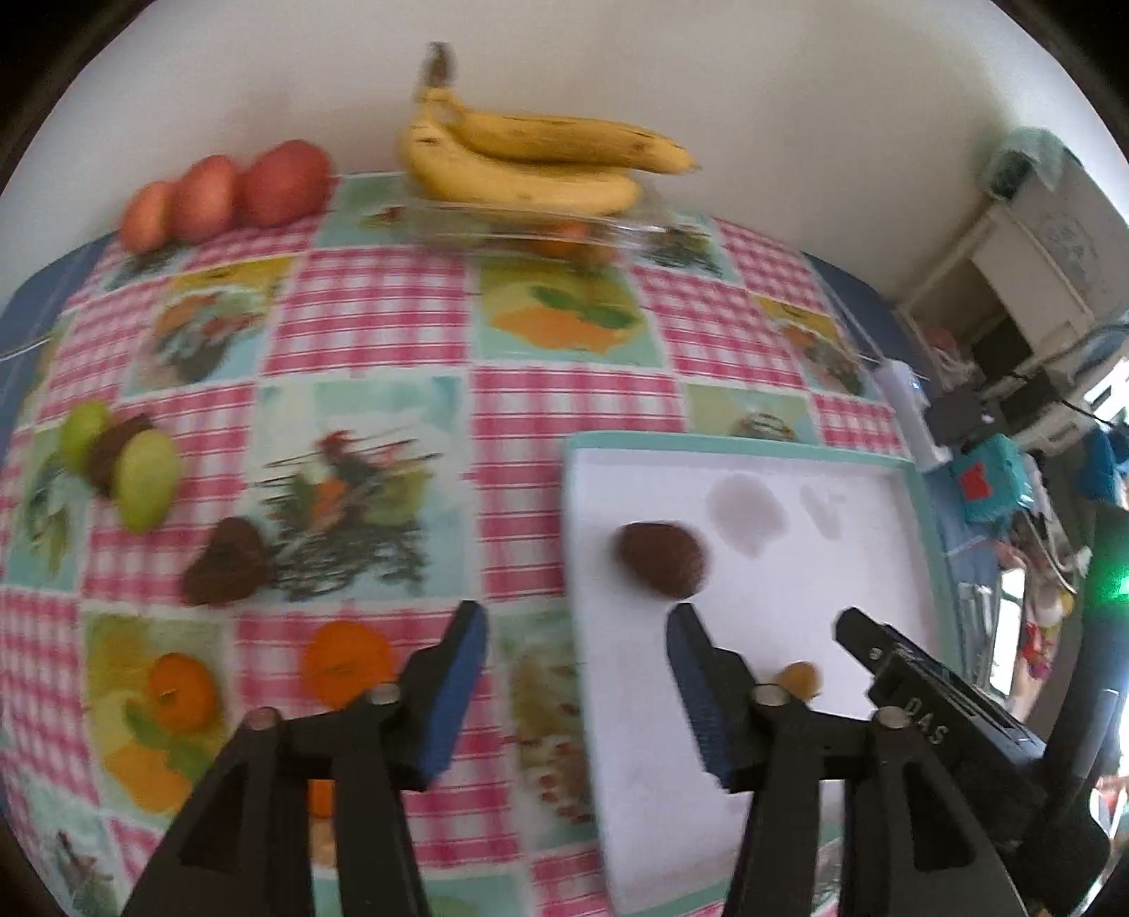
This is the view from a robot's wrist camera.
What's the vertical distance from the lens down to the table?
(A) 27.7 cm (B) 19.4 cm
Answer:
B
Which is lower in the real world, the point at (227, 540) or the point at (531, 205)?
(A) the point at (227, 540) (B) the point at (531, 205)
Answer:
A
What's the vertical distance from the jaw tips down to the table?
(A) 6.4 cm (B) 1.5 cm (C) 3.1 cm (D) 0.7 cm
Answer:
A
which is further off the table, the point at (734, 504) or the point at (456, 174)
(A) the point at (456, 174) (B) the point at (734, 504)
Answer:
A
